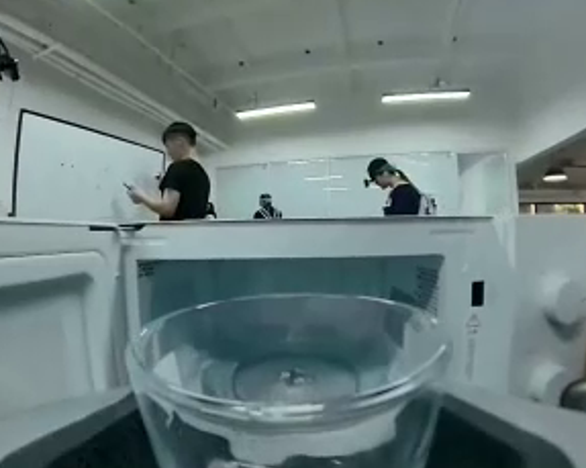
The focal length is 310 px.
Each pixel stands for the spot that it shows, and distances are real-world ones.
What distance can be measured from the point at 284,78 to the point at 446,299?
5.47 meters

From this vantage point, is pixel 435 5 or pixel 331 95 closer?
pixel 435 5

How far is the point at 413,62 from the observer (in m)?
4.43

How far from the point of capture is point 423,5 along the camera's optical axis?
3.21 m

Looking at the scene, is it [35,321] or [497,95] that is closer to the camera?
[35,321]

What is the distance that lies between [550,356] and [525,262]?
0.09 m

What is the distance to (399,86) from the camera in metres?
5.19

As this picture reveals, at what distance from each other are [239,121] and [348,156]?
227.8 centimetres

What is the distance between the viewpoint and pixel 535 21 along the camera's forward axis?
3056 millimetres

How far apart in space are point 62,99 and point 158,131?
5.708 feet

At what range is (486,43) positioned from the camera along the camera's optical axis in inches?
148.05

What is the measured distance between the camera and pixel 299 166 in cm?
558.2

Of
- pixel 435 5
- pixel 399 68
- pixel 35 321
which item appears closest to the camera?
pixel 35 321

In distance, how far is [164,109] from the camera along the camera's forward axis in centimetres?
405.0

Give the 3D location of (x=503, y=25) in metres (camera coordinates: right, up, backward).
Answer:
(2.892, 2.868, -3.287)

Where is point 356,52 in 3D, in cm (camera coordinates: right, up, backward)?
(99.7, 286.2, -439.4)

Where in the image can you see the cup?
(293, 399)

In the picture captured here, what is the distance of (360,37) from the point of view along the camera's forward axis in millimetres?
4019
